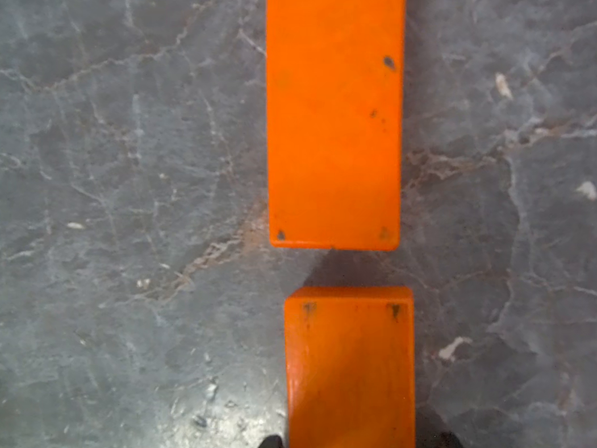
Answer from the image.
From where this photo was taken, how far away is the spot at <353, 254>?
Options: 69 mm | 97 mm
97 mm
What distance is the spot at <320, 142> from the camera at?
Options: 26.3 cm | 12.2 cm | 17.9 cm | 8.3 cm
8.3 cm
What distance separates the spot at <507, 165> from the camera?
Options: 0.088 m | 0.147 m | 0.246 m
0.088 m
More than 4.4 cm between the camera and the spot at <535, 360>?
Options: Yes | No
Yes
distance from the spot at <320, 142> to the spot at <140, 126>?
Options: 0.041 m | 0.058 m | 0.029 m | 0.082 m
0.058 m
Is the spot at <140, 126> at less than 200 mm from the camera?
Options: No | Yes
Yes
